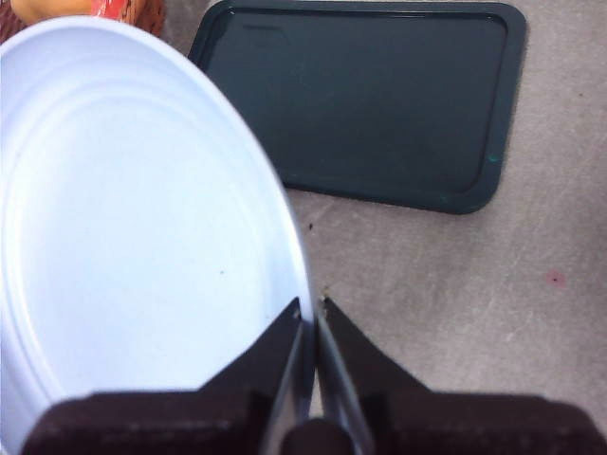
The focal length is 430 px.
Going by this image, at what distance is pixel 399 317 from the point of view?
0.279m

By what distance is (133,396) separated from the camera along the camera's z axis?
0.057 m

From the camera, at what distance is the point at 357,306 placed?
0.945 feet

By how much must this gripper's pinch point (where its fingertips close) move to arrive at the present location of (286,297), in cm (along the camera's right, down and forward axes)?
(-0.9, -0.6, 2.1)

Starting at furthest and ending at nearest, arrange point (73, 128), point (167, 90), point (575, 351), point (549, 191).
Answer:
1. point (549, 191)
2. point (575, 351)
3. point (73, 128)
4. point (167, 90)

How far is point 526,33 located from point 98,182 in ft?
0.989

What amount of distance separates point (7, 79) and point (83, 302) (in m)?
0.094

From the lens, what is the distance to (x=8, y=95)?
16.6 centimetres

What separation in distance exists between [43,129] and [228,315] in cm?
10.7

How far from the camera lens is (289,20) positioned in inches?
14.52

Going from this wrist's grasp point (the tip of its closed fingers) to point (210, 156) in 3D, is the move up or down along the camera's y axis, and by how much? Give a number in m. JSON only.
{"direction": "up", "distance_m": 0.054}

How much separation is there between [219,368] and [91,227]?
80 millimetres

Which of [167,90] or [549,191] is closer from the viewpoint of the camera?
[167,90]

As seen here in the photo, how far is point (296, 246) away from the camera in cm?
11.6

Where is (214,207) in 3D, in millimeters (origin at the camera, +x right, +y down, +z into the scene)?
(-35, -7, 155)

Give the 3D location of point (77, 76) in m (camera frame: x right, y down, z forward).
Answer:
(-0.087, -0.056, 0.159)

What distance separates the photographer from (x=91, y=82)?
159 mm

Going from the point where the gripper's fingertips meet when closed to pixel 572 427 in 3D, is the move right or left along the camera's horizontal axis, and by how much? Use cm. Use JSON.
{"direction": "right", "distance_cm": 3.2}

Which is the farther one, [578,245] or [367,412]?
[578,245]

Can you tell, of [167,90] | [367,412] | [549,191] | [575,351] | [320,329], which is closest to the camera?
[367,412]

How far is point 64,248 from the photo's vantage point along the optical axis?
18.5 centimetres

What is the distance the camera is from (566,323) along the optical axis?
0.828 ft

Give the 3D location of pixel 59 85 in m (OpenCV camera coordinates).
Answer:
(-0.096, -0.053, 0.163)

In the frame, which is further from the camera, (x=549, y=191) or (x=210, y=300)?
(x=549, y=191)

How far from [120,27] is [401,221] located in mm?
209

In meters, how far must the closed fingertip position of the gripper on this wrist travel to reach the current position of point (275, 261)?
0.033

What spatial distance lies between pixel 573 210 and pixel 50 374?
301 mm
